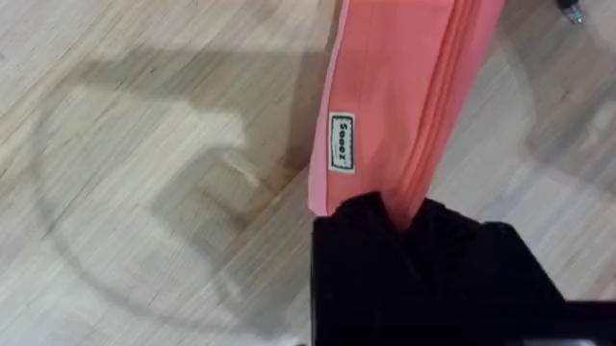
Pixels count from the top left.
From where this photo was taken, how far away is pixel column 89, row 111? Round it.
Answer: about 22 centimeters
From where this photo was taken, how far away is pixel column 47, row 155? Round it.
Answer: about 22 centimeters
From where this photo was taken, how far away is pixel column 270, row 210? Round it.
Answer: about 26 centimeters
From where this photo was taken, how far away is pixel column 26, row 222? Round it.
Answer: about 22 centimeters
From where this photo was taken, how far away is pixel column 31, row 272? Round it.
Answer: about 23 centimeters
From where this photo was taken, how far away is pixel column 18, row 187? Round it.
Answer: about 22 centimeters
